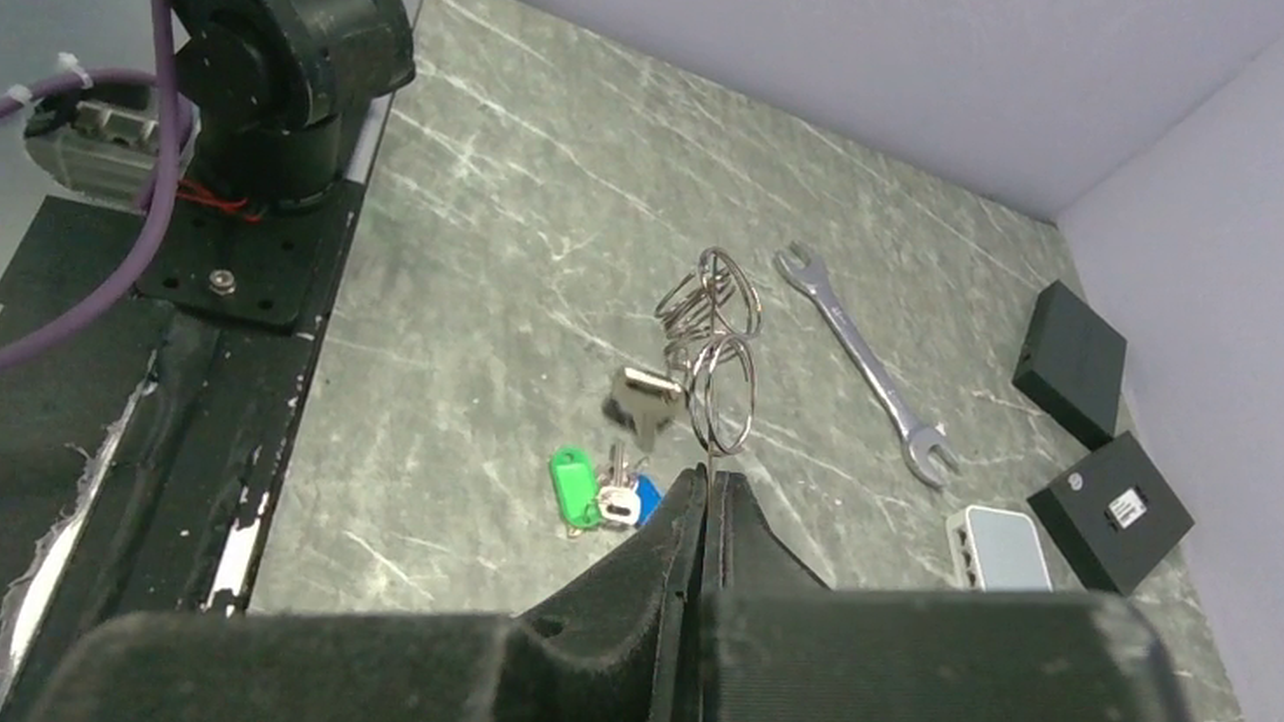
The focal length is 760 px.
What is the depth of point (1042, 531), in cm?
60.0
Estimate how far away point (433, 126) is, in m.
0.50
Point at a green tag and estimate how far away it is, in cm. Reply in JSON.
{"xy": [574, 476], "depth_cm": 42.2}
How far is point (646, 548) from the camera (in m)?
0.10
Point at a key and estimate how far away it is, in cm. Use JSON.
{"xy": [646, 398], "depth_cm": 46.3}
